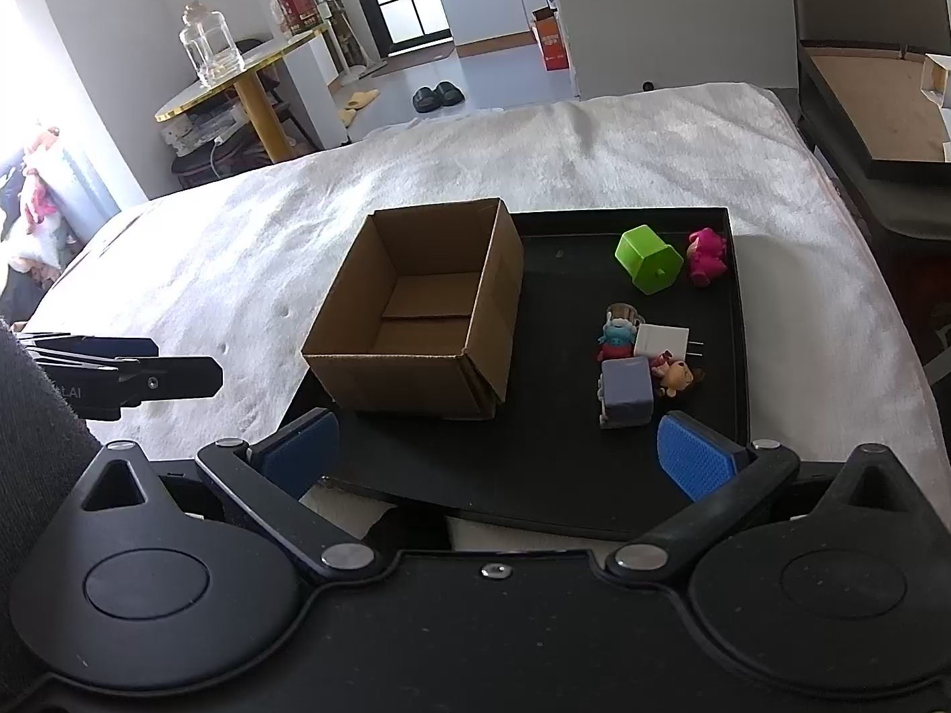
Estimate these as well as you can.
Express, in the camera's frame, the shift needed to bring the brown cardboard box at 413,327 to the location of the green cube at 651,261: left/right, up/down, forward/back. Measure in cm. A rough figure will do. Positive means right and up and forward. [22, 6, -6]
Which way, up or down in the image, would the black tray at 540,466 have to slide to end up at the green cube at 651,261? up
